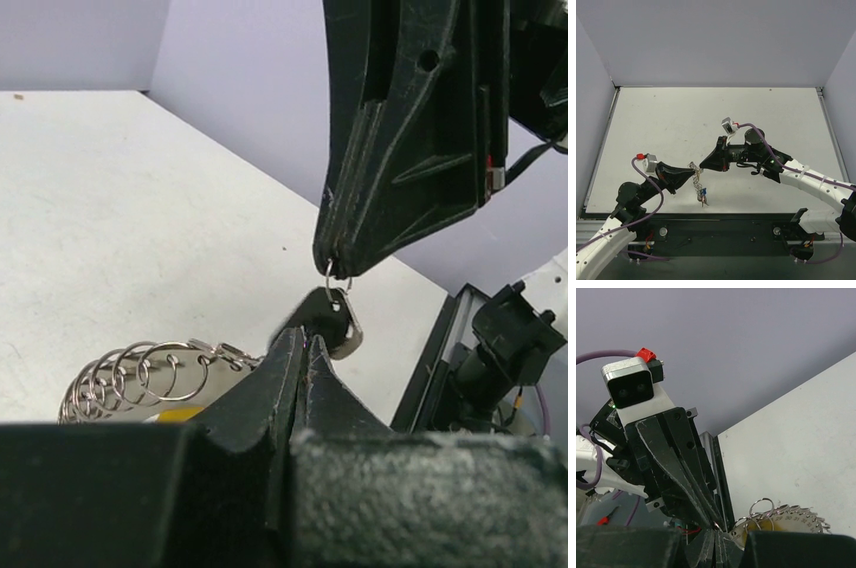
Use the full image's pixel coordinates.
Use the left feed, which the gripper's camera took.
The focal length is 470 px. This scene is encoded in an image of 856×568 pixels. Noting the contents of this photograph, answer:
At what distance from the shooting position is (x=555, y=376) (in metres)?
0.693

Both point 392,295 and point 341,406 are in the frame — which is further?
point 392,295

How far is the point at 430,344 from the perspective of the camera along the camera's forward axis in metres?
0.625

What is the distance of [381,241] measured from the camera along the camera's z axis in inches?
6.47

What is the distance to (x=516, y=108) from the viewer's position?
0.803ft

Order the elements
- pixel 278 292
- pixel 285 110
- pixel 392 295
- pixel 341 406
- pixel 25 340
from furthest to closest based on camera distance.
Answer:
pixel 285 110 → pixel 392 295 → pixel 278 292 → pixel 25 340 → pixel 341 406

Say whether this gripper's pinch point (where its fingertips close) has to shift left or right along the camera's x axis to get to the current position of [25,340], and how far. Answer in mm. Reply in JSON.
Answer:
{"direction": "left", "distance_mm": 213}

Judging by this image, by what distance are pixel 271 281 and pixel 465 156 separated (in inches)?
16.62

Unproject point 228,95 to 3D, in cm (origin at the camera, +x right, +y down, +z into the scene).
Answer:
(-10.3, -35.8, 89.2)

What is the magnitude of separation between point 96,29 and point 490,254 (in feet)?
2.468

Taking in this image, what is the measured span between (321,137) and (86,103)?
15.50 inches

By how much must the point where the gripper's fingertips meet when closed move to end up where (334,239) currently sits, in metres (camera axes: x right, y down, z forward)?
(0.011, -0.034, 0.010)

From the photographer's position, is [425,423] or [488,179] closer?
[488,179]

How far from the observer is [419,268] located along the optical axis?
0.836m

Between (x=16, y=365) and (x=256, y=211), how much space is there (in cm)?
42.9

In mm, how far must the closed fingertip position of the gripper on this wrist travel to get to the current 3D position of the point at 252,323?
367

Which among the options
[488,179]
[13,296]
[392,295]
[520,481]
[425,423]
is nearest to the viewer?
[520,481]

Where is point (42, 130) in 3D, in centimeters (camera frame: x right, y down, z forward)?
(-32.6, -20.8, 65.5)

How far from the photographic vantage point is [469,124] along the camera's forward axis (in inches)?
6.89

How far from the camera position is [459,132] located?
17.8cm

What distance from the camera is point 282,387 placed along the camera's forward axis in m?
0.096

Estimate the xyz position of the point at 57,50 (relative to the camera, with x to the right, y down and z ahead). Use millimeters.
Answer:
(-351, -363, 747)

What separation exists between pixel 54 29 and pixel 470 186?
762mm

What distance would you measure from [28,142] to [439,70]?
0.604 metres

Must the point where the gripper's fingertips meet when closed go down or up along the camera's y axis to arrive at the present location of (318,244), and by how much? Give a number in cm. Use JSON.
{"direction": "up", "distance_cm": 3.3}

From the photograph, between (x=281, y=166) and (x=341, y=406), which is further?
(x=281, y=166)

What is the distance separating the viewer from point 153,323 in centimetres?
45.5
